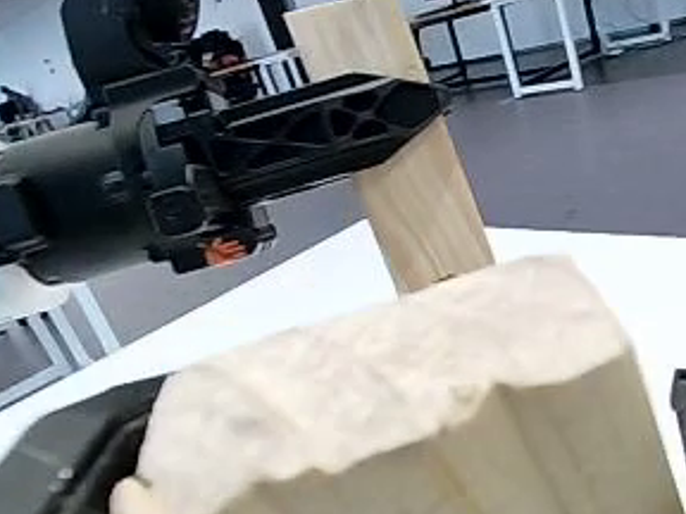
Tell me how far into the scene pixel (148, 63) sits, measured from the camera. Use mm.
246

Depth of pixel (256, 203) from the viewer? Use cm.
24.5

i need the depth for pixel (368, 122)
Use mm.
229

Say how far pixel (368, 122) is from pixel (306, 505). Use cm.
17.5

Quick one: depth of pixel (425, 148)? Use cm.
23.8

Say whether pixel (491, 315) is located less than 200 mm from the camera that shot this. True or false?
True

